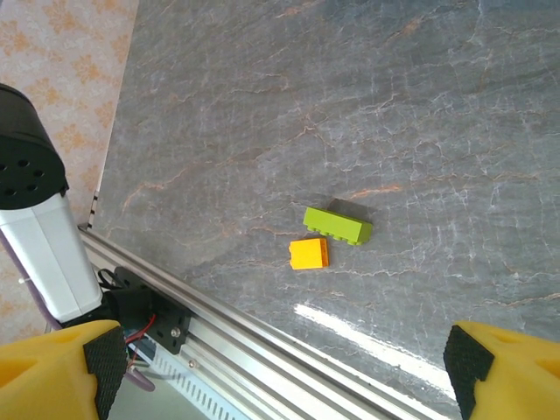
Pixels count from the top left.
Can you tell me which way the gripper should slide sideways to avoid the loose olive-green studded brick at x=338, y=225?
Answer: left
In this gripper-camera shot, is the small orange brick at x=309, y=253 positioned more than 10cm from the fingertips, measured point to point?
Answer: yes
